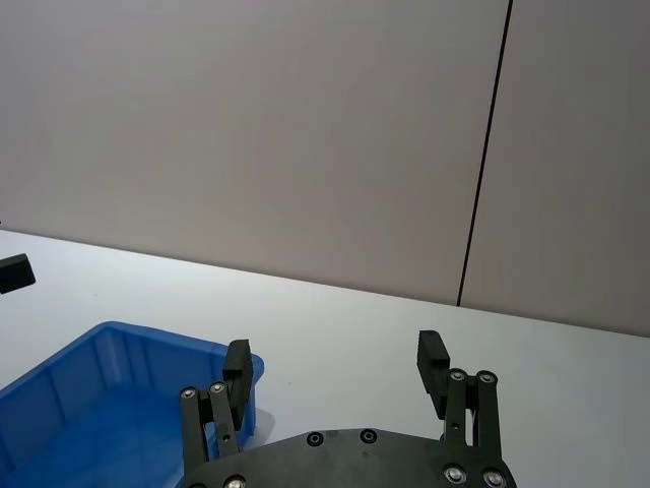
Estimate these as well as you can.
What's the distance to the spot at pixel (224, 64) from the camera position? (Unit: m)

approx. 0.55 metres

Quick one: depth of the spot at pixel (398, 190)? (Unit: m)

approx. 0.54 metres

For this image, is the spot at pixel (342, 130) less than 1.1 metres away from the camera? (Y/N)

Y

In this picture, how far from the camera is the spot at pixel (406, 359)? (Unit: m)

approx. 0.47 metres

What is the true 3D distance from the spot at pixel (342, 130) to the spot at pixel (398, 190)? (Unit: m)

approx. 0.11 metres

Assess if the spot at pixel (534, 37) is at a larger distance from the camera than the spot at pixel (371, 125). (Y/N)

N

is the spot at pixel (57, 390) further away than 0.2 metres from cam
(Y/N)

Y

